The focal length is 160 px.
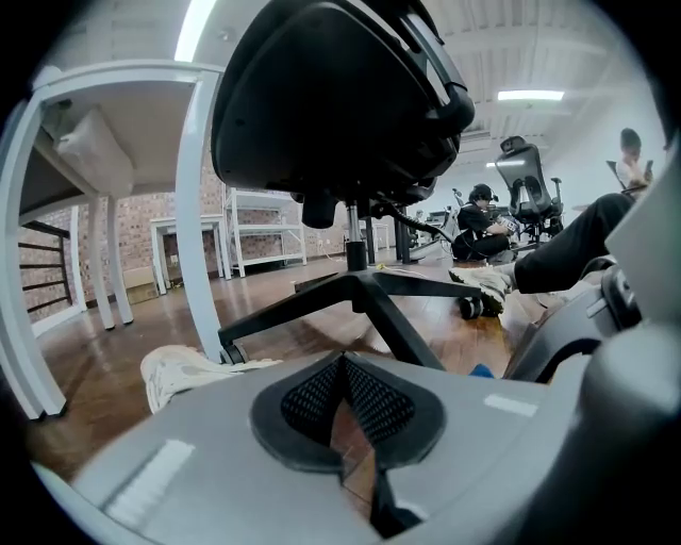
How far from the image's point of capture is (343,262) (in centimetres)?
236.8

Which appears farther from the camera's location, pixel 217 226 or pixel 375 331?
pixel 217 226

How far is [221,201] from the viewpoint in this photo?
1.969 metres

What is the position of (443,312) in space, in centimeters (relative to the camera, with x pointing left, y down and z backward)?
(-32.9, 13.1, -45.1)

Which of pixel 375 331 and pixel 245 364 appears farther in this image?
pixel 375 331

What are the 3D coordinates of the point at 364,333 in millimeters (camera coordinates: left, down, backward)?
(-65, 165, -406)

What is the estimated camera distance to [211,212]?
6.106ft

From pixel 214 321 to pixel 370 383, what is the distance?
1.125ft

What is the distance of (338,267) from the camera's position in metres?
1.811

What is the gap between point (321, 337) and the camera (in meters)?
0.404

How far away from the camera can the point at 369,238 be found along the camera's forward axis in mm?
1852

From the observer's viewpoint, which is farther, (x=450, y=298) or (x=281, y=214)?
(x=281, y=214)

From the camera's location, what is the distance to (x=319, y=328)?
45.7 cm

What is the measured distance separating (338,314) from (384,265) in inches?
43.86

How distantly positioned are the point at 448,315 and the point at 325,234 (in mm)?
3326

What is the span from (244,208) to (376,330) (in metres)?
2.708

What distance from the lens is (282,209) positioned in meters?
2.661

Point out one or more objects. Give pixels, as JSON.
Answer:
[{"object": "pale shoe", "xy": [182, 373]}, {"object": "chair legs", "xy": [362, 293]}, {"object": "black chair", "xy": [341, 118]}]
